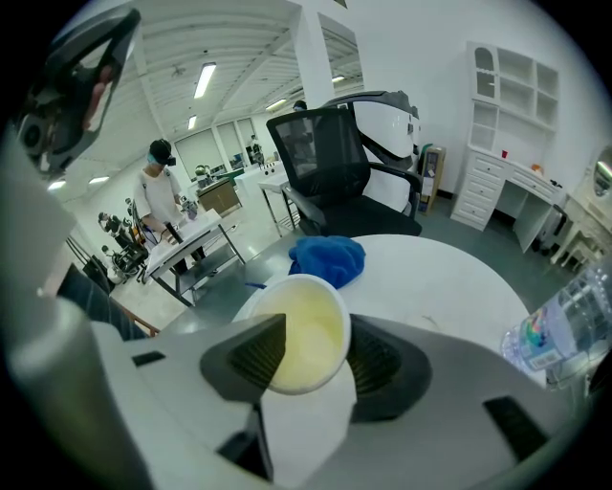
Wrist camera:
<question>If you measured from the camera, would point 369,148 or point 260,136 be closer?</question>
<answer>Point 369,148.</answer>
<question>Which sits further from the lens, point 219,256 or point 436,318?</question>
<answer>Point 219,256.</answer>
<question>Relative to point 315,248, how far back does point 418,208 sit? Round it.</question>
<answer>108 centimeters.</answer>
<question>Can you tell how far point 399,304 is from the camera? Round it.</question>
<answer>17 centimeters.</answer>
